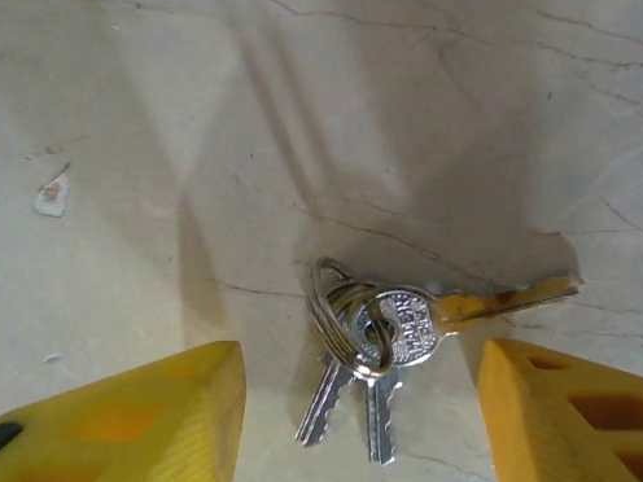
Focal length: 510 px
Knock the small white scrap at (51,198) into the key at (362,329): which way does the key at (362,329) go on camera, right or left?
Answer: right
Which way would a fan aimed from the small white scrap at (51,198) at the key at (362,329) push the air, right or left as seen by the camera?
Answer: right
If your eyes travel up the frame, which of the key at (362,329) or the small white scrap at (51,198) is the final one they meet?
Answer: the small white scrap
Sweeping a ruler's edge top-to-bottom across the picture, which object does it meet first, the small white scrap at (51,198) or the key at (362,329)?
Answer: the small white scrap
